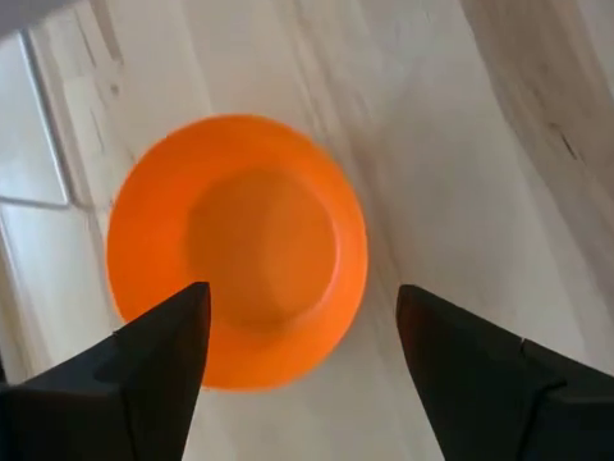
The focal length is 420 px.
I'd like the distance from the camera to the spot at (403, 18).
approx. 20.8 cm
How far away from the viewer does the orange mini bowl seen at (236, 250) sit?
approx. 21.6 cm
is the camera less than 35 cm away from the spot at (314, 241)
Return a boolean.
true
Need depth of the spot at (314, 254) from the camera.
approx. 21.0 cm
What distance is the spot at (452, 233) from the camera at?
approx. 20.2 cm
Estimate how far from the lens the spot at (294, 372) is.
approx. 16.6 cm
